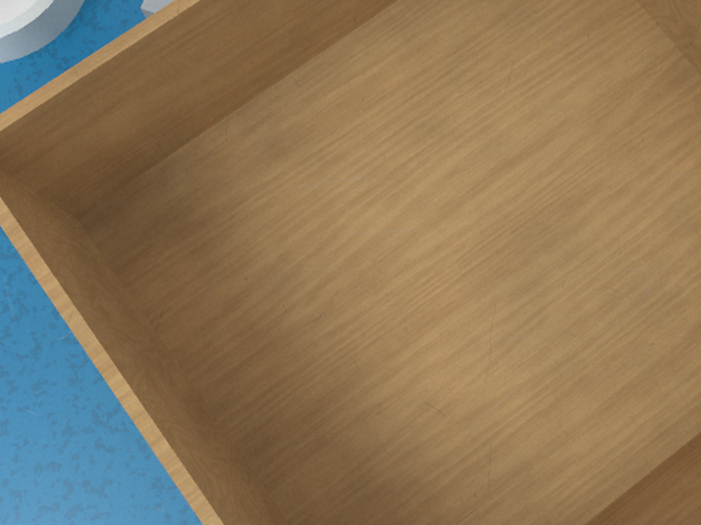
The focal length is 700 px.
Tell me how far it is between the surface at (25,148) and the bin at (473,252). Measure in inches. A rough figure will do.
7 inches.
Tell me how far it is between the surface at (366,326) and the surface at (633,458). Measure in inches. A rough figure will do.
5 inches.
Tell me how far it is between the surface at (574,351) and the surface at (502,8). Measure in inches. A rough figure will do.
6 inches.
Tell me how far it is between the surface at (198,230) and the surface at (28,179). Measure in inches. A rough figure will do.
3 inches.
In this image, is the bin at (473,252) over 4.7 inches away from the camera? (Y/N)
Y.
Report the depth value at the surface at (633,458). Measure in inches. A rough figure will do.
11 inches.
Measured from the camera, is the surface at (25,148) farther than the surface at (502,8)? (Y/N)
N.
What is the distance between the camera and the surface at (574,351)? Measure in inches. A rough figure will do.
11 inches.
